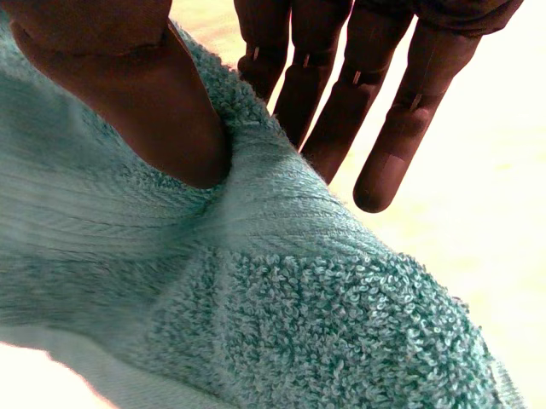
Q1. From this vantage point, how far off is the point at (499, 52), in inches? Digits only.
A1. 26

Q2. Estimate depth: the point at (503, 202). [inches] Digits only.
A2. 25

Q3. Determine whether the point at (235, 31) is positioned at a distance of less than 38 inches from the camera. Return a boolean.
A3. True

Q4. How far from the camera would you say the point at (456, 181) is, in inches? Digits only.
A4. 25

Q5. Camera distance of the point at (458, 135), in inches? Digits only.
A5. 25

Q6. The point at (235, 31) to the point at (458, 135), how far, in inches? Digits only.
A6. 18

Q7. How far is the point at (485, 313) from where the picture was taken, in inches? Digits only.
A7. 24

